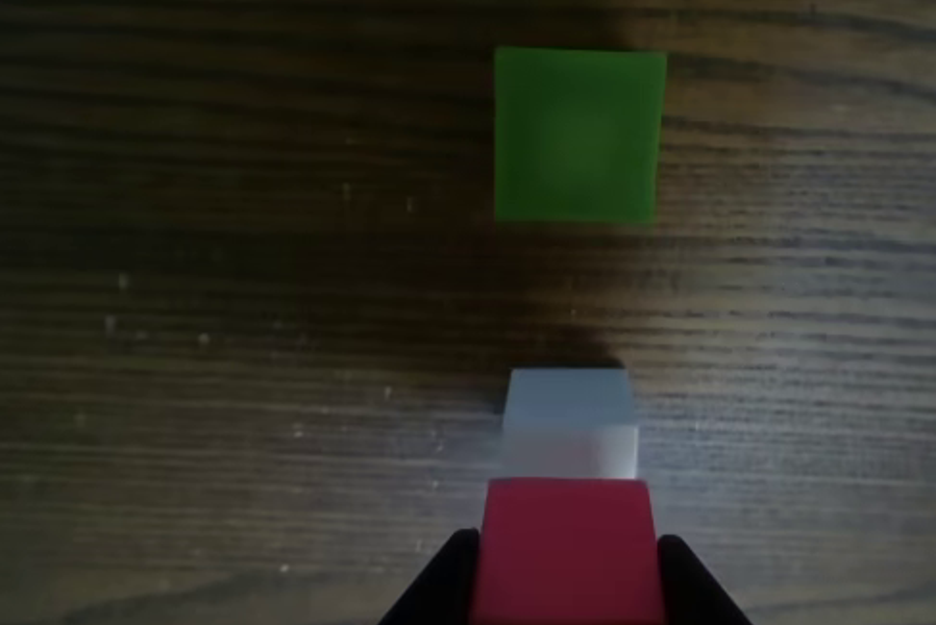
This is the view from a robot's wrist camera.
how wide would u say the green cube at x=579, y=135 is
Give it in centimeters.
2.6 cm

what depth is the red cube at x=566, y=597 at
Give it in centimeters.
7.9 cm

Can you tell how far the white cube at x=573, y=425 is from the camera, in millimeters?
111 mm

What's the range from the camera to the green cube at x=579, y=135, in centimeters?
9.7 cm

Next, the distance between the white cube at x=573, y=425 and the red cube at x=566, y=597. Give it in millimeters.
36 mm

